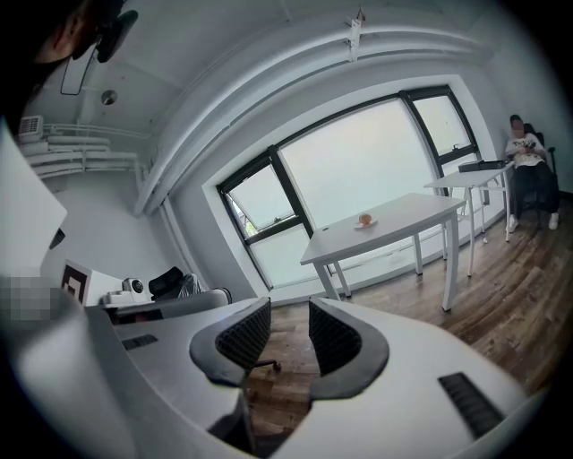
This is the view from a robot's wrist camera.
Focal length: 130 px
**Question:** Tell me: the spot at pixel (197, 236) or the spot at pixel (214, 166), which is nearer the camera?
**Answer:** spot at pixel (214, 166)

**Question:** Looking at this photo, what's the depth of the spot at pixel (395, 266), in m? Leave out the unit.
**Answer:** 1.16

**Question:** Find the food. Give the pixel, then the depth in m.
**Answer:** (365, 219), 0.71 m

